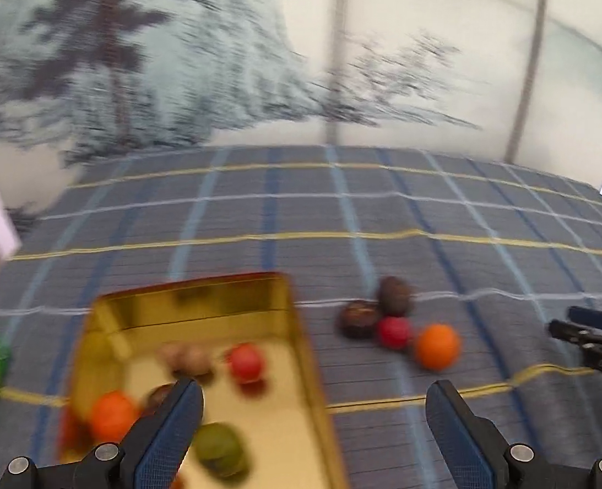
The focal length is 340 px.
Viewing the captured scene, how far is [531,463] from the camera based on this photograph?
5.6cm

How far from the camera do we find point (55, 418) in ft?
0.67

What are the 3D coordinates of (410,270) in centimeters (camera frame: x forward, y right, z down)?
(35.8, 12.0, 2.6)

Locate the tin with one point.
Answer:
[312, 403]

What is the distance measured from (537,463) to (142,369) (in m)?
0.28

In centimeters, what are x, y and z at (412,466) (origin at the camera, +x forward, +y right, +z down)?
(19.0, 7.8, 15.3)

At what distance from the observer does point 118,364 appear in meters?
0.25

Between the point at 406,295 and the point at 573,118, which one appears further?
the point at 573,118

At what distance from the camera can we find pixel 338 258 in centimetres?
37.3

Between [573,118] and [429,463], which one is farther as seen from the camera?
[573,118]

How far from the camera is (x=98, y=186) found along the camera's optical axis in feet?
1.79

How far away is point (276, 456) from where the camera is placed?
0.20 m

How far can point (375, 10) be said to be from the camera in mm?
604

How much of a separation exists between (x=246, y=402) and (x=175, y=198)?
0.35 m

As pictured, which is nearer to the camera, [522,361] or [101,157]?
[522,361]

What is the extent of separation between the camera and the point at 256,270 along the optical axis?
354 mm

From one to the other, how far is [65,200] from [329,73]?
1.963 ft

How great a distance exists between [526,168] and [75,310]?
92.7cm
